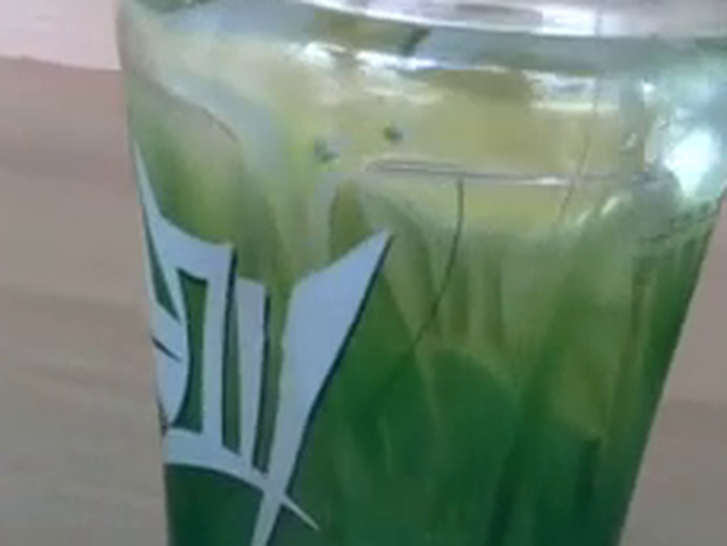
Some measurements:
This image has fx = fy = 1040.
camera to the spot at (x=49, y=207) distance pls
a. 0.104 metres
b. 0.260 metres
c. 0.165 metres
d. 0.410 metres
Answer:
d
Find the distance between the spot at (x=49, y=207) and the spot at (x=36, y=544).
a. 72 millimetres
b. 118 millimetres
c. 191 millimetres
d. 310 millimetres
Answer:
c
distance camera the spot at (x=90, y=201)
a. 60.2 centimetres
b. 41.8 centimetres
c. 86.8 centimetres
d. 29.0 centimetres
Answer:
b
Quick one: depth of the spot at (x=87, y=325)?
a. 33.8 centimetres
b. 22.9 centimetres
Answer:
a
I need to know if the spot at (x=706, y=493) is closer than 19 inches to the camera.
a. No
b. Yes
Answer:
b
